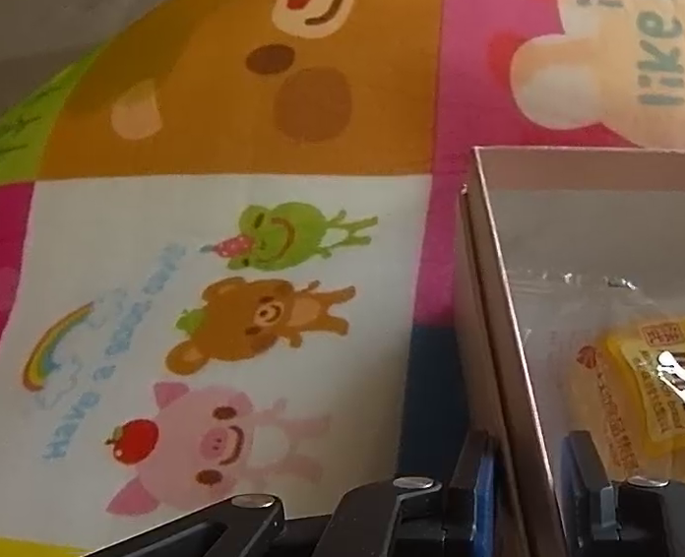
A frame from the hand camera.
Q: Range to the yellow bun packet seen at (679,402)? Reply in plain English.
A: It's 7.0 in away.
Q: Check whether the surface at (115,310) lies at a greater depth than the surface at (121,469).
A: Yep
Q: how far apart the surface at (213,235) and the yellow bun packet seen at (679,402)
Reply in plain English.
A: Looks like 8.4 in.
